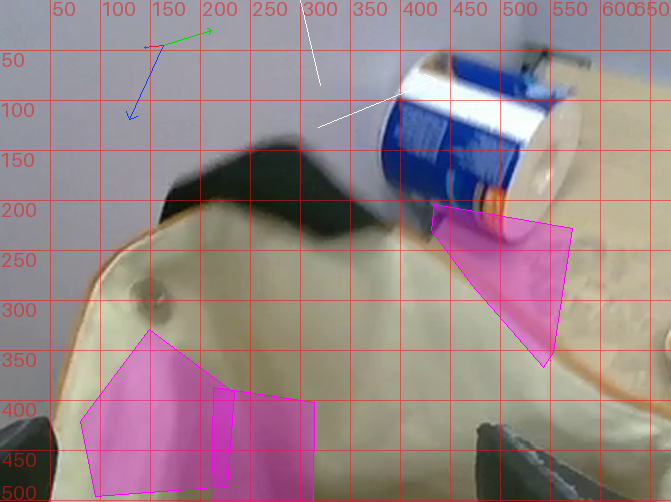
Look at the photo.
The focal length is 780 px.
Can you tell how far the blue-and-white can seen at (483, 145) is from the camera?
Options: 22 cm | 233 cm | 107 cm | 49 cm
49 cm
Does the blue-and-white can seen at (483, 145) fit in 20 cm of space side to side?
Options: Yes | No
Yes
